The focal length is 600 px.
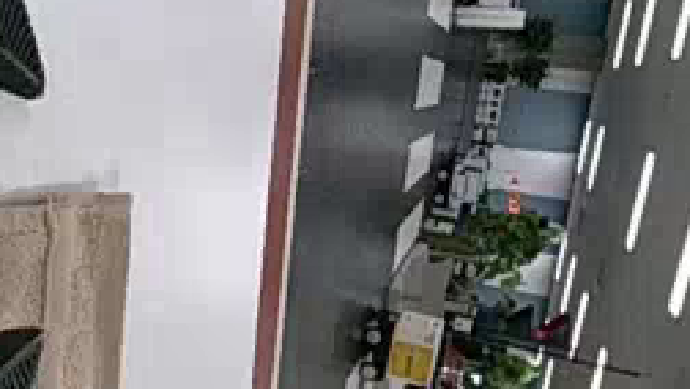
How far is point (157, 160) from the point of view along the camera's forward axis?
0.914ft

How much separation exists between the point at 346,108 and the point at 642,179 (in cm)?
600.7

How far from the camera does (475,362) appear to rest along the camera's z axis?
42.524 feet

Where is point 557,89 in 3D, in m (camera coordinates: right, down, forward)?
(4.821, -2.424, 14.541)

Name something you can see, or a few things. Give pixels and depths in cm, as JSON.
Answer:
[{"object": "towel", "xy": [78, 365], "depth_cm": 23.0}]

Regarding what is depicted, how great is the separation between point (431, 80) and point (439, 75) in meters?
0.634

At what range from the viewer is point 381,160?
5.208 m

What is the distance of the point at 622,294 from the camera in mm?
8138

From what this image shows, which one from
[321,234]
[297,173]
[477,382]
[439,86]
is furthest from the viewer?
[477,382]

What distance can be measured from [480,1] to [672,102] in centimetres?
274.6

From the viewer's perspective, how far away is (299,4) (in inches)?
106.55

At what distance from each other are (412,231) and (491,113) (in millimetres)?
7672

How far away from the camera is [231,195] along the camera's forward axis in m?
0.365

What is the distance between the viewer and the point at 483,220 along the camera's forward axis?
9.363 meters

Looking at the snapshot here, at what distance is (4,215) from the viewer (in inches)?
7.21

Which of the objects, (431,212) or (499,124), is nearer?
(431,212)

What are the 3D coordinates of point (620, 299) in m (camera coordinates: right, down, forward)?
(3.531, 1.383, 8.202)

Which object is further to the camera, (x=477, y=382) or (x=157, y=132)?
(x=477, y=382)
